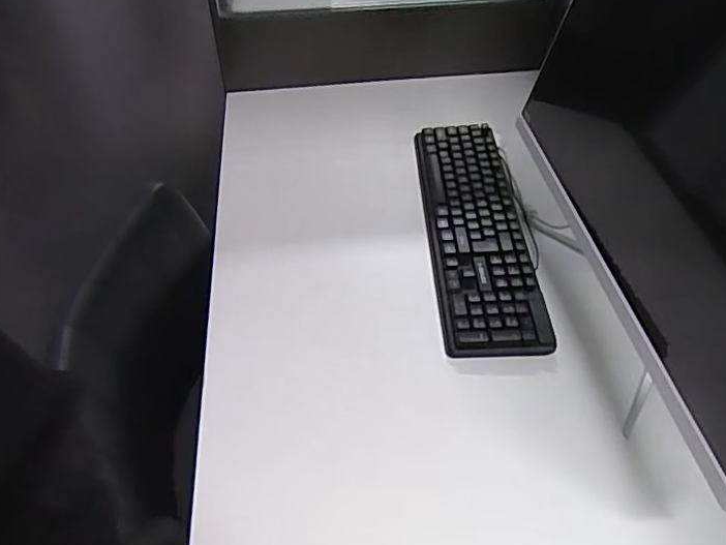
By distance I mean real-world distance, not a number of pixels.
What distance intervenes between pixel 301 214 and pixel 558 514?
0.671 metres

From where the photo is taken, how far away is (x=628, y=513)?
0.612m

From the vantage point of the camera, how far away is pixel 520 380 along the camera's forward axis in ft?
2.300

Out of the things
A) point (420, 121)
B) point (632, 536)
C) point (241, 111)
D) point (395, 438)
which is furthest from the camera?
point (241, 111)

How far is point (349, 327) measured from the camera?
2.509 ft

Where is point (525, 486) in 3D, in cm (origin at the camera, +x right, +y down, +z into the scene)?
(16.7, 21.9, 63.9)

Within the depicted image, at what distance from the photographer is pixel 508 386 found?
698 mm

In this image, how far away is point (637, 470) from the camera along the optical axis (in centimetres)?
63.4

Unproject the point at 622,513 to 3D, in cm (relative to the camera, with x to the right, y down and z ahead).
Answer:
(25.3, 23.4, 61.4)

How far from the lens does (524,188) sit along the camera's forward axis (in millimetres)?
960

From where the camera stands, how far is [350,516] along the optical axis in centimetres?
64.8

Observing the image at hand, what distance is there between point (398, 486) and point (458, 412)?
10.4 centimetres

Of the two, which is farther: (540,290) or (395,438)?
(540,290)

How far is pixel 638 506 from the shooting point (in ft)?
2.015

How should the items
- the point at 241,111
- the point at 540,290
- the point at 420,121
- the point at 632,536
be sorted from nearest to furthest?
the point at 632,536
the point at 540,290
the point at 420,121
the point at 241,111

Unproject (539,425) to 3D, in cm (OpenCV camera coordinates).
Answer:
(19.1, 16.5, 66.9)

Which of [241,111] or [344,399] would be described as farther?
[241,111]

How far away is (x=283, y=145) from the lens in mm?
1073

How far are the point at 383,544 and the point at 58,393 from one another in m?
0.417

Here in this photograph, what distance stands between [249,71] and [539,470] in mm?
809

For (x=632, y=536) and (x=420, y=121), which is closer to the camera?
(x=632, y=536)

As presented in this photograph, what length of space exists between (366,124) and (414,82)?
18.5 centimetres

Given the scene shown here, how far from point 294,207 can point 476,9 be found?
18.93 inches
